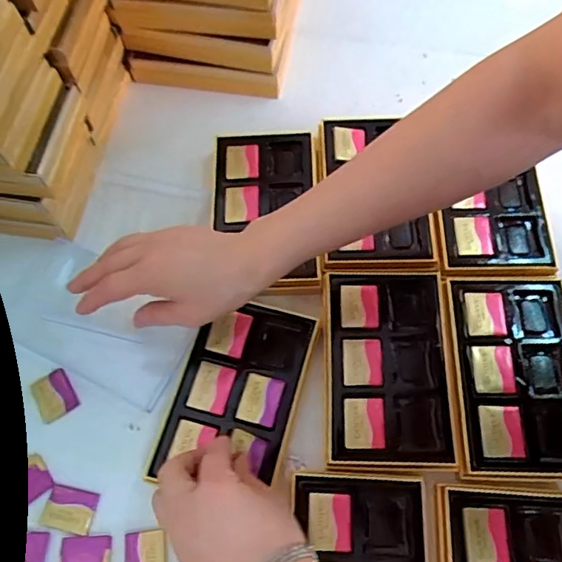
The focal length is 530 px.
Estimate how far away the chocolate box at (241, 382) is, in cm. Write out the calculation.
Opposite edges: (145, 479), (317, 321)
Physical size ≈ 19.5 cm
Size in the image = √((317 - 145)² + (479 - 321)²) = 234 px
Depth = focal length × physical size / size in the image = 530 × 19.5 / 234 = 44.2 cm
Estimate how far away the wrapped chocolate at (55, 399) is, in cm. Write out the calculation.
Opposite edges: (43, 376), (63, 416)
Physical size ≈ 3.9 cm
Size in the image = √((63 - 43)² + (416 - 376)²) = 45 px
Depth = focal length × physical size / size in the image = 530 × 3.9 / 45 = 45.9 cm
